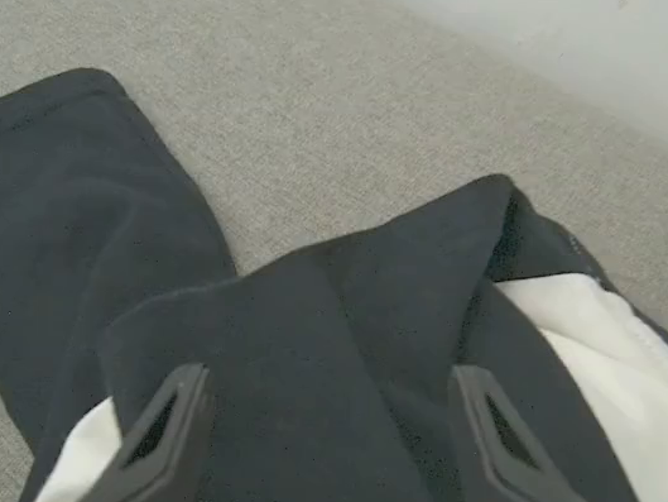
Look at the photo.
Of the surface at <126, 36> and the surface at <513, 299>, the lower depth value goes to the surface at <513, 299>.
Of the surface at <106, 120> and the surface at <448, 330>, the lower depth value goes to the surface at <448, 330>.
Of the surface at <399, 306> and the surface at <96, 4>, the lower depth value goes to the surface at <399, 306>.
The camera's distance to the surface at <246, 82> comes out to 32 cm.
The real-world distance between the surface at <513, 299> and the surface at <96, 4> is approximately 28 cm.
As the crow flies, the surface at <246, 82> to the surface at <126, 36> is 7 cm.
